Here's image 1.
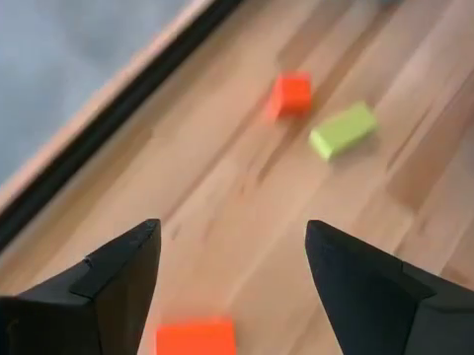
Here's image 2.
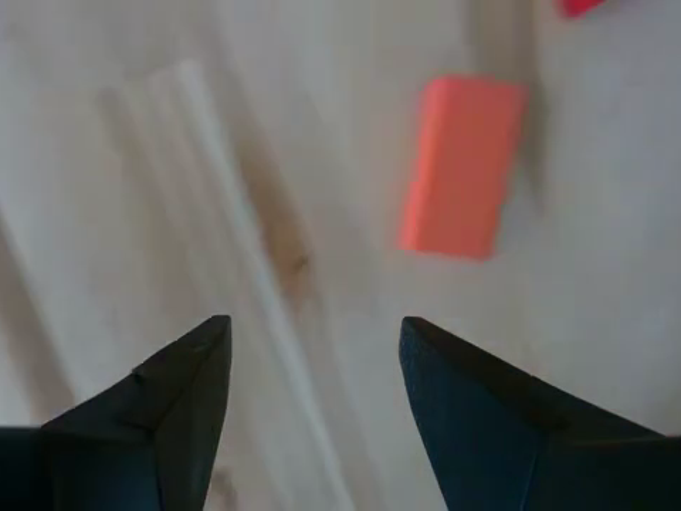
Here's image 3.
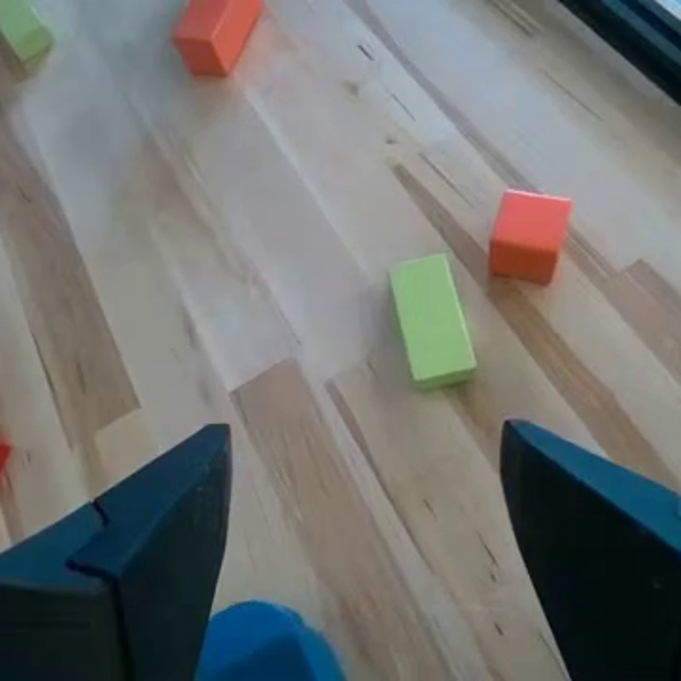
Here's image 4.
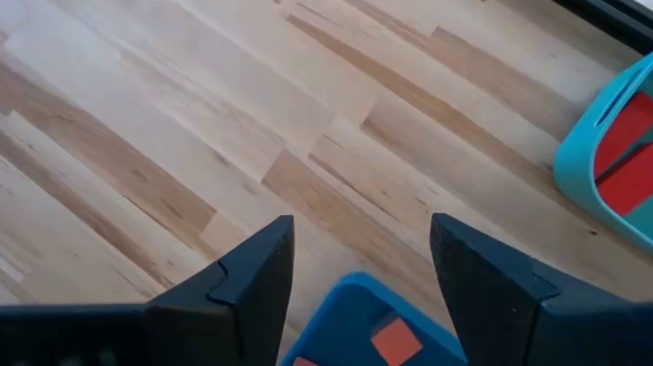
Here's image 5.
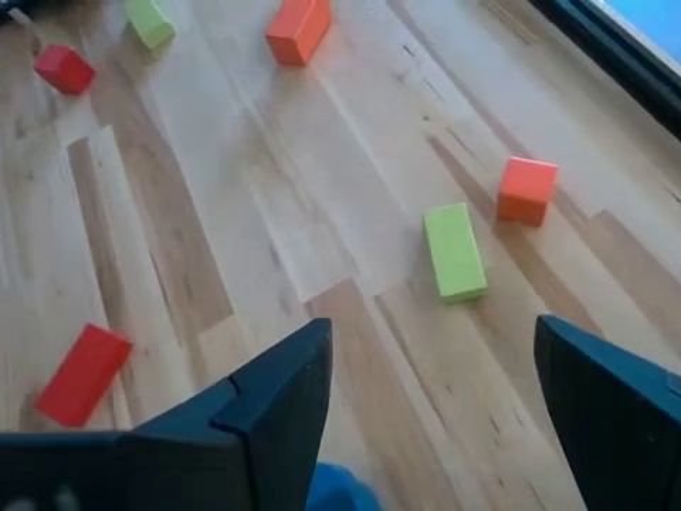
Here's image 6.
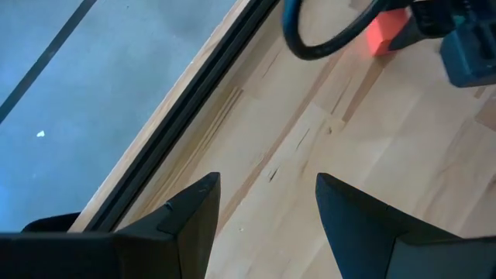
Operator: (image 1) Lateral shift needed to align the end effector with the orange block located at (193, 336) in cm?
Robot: left 2.4cm
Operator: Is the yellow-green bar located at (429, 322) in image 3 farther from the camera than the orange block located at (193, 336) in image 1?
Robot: yes
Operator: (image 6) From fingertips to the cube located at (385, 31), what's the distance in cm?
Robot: ~21.6cm
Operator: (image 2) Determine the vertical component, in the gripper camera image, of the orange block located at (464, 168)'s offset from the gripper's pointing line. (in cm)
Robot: up 3.1cm
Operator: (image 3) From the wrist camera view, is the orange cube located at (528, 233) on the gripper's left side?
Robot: no
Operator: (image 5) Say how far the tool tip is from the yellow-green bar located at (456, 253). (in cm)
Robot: ~18.5cm
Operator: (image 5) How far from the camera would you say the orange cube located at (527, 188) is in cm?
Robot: ~28.3cm
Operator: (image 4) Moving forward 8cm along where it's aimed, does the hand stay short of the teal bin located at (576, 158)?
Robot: yes
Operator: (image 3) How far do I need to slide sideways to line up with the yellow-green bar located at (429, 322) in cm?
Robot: right 4.2cm
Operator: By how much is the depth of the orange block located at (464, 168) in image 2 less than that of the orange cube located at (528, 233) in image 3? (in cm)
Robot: 11.7cm
